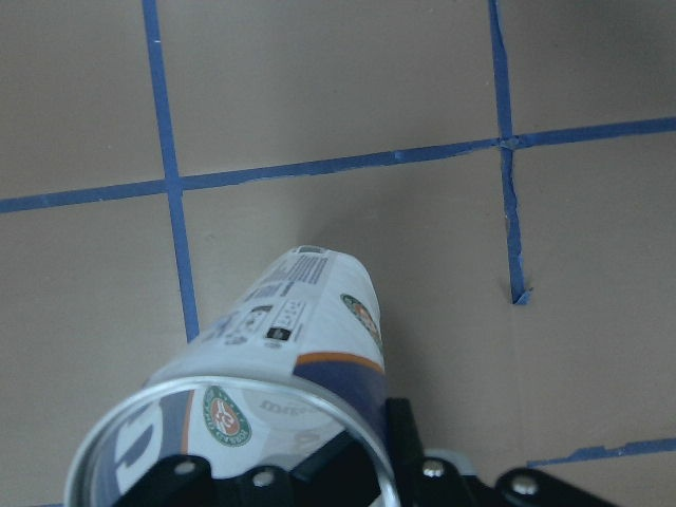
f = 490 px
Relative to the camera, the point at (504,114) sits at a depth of 35.3 cm.
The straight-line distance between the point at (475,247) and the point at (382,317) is 8.6 cm.
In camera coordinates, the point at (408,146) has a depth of 35.6 cm.
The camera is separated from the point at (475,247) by 36.1 cm.
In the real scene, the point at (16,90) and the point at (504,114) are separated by 35.9 cm, point to point.
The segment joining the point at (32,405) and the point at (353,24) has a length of 37.7 cm.
